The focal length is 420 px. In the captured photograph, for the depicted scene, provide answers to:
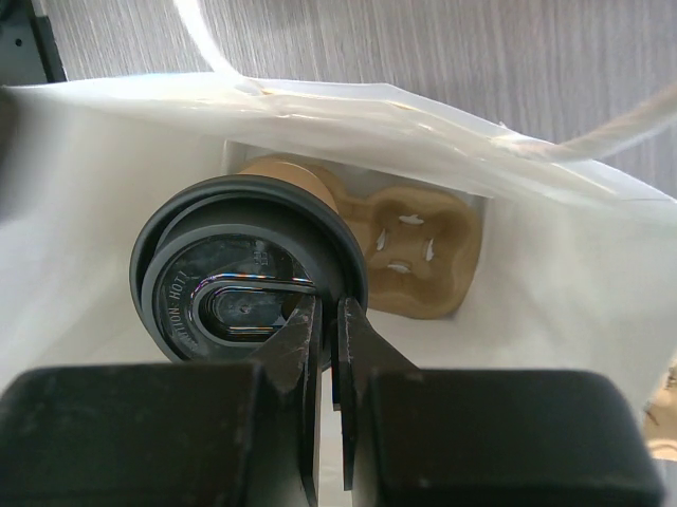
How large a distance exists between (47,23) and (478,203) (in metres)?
0.40

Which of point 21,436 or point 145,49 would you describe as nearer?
point 21,436

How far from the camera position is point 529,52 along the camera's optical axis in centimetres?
34.3

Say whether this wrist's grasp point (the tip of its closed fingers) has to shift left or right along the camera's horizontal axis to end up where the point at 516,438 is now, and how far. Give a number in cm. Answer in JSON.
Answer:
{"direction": "right", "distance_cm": 1.6}

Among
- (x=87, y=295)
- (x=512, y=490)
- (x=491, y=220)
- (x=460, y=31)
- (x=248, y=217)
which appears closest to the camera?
(x=512, y=490)

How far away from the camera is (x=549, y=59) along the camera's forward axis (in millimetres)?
343

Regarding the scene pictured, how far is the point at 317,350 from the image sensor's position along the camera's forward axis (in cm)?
10.8

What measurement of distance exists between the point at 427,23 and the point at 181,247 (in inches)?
12.14

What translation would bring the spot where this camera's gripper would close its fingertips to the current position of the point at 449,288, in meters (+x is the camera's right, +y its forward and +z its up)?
(0.098, 0.215, -0.014)

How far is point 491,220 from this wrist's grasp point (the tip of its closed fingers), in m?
0.21

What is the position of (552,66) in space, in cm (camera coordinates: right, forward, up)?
(17.8, 34.4, 15.7)

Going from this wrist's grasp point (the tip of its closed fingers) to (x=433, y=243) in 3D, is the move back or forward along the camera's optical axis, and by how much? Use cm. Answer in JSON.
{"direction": "forward", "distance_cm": 23.3}

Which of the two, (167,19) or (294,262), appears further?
(167,19)

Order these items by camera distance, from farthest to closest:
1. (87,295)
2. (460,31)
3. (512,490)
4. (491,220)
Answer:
(460,31), (491,220), (87,295), (512,490)

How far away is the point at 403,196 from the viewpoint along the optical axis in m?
0.35

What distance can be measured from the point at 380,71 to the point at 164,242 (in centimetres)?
28.0

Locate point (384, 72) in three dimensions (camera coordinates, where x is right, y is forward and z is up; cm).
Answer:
(3.8, 35.3, 15.5)

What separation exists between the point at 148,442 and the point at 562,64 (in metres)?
0.41

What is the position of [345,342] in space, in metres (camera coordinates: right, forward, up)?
(0.001, 0.101, -0.022)

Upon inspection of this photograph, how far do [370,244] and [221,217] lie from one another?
24.2cm

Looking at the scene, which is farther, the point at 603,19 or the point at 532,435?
the point at 603,19

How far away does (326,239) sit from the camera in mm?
145

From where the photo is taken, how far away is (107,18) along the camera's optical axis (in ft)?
1.17

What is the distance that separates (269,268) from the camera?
0.14 meters

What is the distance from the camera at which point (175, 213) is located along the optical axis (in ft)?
0.46

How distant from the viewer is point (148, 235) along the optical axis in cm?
14.3

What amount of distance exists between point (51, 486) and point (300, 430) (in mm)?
51
